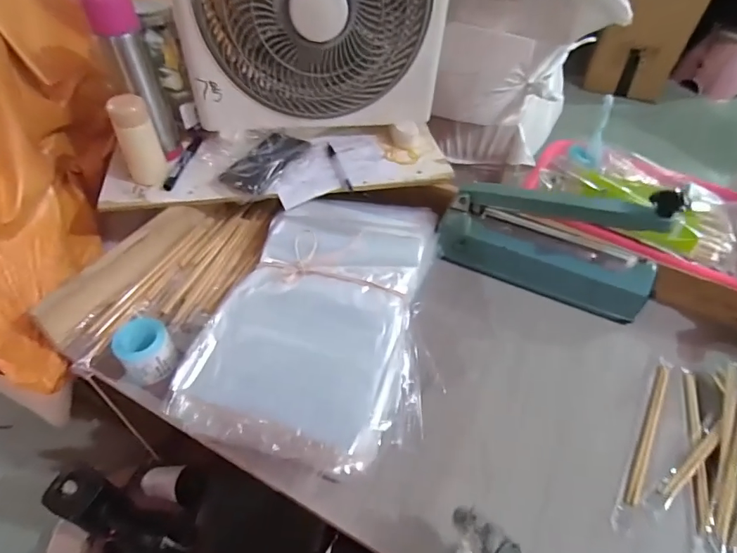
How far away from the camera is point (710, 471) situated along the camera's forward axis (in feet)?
1.567

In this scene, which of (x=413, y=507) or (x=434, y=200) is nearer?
(x=413, y=507)

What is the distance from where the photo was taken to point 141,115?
1.973 feet

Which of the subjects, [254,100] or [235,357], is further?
[254,100]

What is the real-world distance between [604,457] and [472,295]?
0.856ft

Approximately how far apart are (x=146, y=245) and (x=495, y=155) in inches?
29.70

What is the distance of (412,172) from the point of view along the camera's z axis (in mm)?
714

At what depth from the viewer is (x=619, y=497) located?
1.518ft

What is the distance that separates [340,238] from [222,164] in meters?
0.260

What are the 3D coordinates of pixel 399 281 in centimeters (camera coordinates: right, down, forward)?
(4.1, 0.7, 57.0)

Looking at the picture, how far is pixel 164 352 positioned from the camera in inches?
20.21

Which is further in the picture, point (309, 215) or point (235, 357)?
point (309, 215)

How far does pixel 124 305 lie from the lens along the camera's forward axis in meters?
0.578

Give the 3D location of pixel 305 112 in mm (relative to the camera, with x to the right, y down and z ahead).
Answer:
(-104, -271, 710)

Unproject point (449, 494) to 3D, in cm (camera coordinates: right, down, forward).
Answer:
(8.5, 23.0, 45.5)

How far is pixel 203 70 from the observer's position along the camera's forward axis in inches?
25.52

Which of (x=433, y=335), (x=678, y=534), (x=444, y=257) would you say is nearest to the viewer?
(x=678, y=534)

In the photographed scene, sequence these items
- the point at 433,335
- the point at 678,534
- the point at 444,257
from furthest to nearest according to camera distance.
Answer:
the point at 444,257
the point at 433,335
the point at 678,534

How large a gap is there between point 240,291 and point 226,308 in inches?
1.20

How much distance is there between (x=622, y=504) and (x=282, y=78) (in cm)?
70.9

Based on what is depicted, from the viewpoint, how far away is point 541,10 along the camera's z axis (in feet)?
2.710

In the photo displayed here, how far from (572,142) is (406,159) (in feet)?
1.081

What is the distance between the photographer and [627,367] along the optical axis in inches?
22.39
